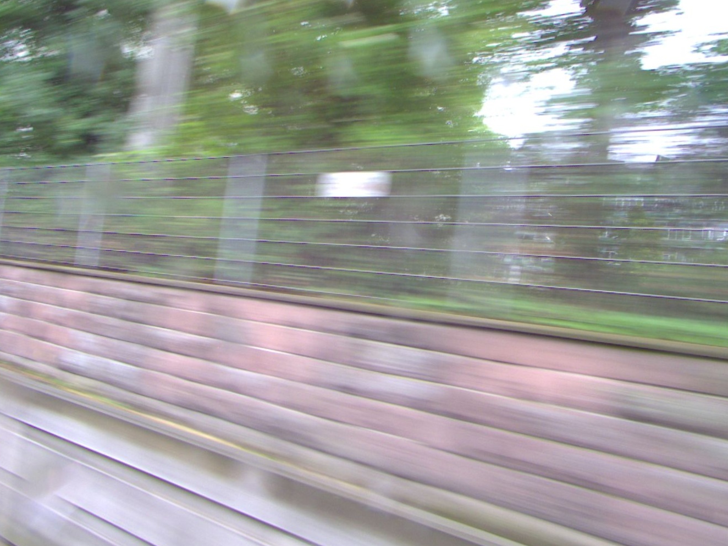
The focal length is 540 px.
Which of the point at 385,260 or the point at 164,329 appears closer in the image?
the point at 385,260

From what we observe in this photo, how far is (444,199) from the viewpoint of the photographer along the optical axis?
5024 millimetres

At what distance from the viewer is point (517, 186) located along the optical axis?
3918mm

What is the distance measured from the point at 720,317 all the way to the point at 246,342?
3.71 meters

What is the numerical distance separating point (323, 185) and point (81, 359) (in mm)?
3748

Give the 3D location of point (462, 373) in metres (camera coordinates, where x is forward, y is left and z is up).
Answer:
(3.79, -0.69, -0.68)

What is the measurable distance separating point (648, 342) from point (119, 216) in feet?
18.8

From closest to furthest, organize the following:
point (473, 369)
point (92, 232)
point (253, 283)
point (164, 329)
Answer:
point (473, 369) < point (253, 283) < point (164, 329) < point (92, 232)

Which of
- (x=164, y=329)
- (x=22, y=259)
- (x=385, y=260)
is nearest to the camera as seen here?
(x=385, y=260)

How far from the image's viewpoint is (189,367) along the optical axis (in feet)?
17.4

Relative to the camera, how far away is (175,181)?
7.07 m

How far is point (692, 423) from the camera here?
10.1ft

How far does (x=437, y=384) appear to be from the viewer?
3.91 meters

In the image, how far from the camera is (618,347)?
334cm

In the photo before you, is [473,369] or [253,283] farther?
[253,283]

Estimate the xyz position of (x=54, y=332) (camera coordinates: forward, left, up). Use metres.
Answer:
(6.71, 3.84, -0.71)

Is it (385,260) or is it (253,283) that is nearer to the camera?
(385,260)

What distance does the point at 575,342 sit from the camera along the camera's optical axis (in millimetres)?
3474

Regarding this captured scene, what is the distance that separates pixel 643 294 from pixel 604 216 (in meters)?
0.71

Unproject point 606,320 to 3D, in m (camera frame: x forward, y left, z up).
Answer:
(3.44, -1.54, -0.29)

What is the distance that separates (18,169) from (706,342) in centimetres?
855

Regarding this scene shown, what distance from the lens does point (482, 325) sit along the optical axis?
380 centimetres

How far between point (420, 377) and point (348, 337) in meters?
0.71
